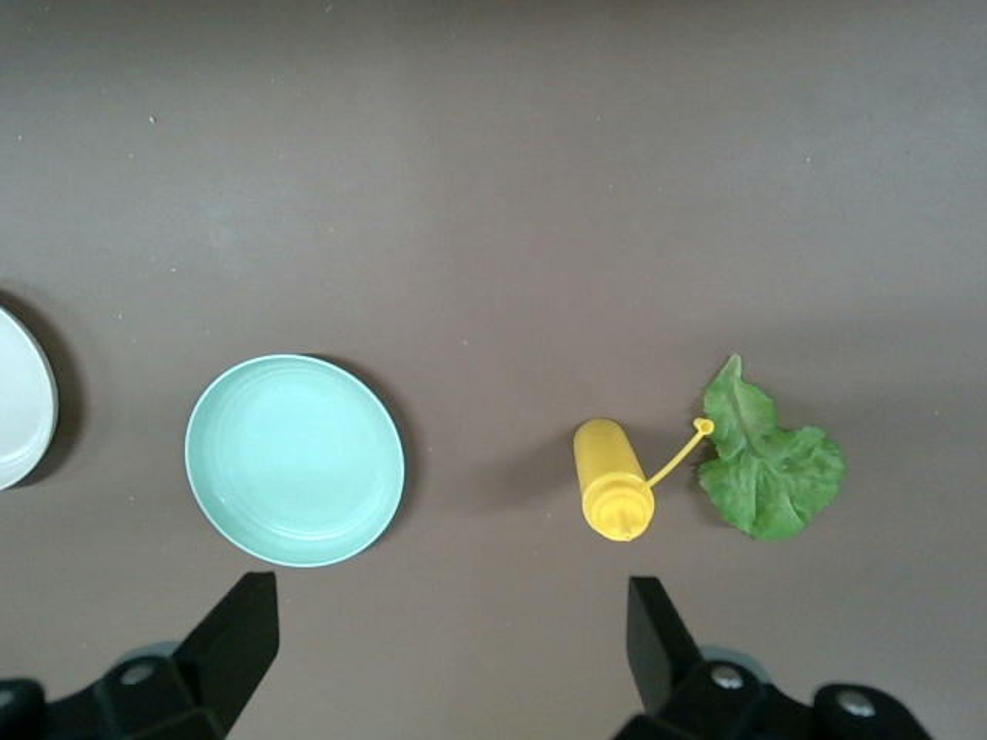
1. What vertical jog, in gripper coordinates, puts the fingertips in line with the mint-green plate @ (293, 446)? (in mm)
51 down
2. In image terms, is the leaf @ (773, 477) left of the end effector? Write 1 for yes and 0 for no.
0
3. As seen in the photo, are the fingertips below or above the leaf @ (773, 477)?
below
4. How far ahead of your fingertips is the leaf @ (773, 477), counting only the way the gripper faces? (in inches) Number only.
13.7
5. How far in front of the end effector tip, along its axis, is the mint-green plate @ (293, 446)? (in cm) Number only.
37.7
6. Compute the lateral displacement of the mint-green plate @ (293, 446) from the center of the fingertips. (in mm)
171 to the left
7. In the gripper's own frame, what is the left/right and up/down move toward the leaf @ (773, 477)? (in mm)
256 to the right, 73 down
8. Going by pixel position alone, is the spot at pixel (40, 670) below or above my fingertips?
below
